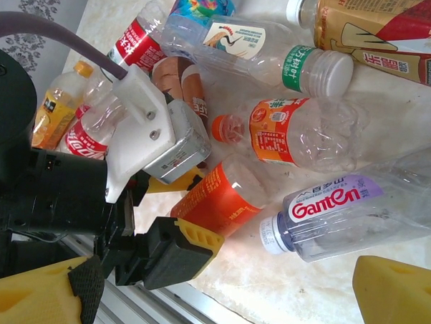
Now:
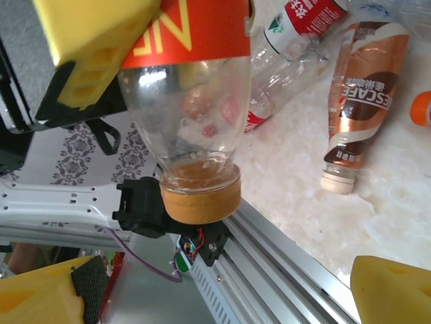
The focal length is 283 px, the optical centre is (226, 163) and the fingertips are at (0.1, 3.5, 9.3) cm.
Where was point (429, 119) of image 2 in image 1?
[221, 135]
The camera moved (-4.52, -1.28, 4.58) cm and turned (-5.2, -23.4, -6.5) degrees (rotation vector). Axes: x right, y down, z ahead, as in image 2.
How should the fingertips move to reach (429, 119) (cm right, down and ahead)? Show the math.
Same point in image 1: (221, 135)
Lens distortion: small
Without the rotation = (221, 135) rotated by (5.2, 23.4, 6.5) degrees = (348, 112)
Disparity in x = 348 - 429 = -81 px
Pixels from centre = 348 - 226 = 122 px
Depth = (focal length * move right - pixels from centre * move ahead) / disparity = (283 * (-4.52) - 122 * 4.58) / (-81) = (-1279.16 - 558.76) / (-81) = -1837.92 / (-81) = 22.7 cm
Right of the camera ~ 16.5 cm
Down from the camera ~ -3.6 cm
From the fingertips = (right, down, depth) - fingertips = (16.5, -3.6, 22.7) - (0.1, 3.5, 9.3) = (16.4, -7.1, 13.4) cm
If I closed now, would that point be between the fingertips? no
